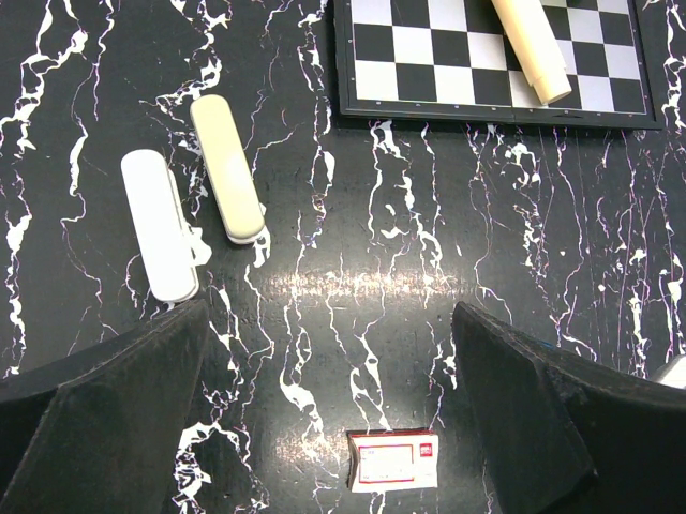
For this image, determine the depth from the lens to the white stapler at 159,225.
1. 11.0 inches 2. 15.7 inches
1.
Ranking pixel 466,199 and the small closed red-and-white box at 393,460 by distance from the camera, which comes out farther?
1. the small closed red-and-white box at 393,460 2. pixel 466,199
2.
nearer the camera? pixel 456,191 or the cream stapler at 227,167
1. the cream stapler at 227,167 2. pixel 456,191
1.
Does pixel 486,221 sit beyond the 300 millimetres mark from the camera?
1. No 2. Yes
2.
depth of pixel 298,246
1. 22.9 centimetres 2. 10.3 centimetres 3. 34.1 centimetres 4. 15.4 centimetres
3.
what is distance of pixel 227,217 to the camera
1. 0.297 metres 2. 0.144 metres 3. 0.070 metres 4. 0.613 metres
1.
